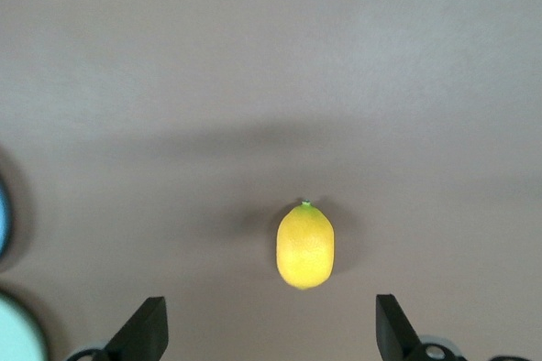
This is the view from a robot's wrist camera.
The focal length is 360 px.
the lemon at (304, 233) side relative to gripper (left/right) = Right
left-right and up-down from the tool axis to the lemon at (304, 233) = 2 cm to the right, 2 cm down
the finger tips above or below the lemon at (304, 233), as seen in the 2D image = Below
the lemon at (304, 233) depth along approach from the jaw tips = 18 cm
